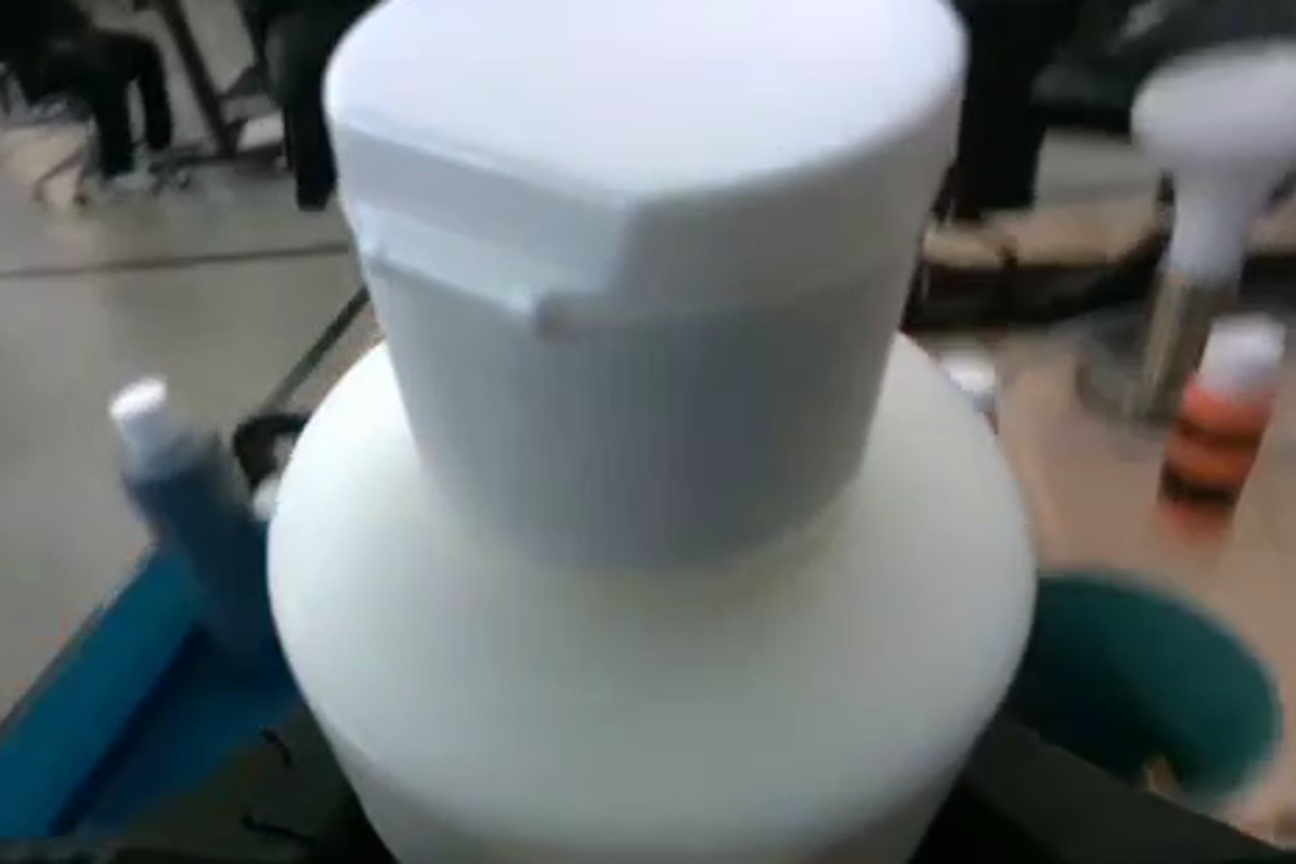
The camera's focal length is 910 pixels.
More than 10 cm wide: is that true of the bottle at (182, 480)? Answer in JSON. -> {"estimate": false}
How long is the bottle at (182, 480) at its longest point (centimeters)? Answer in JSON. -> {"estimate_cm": 16.4}
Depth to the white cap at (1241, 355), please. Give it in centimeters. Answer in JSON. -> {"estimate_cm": 38.6}
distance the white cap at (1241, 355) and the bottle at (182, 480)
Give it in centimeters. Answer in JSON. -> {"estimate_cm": 46.7}
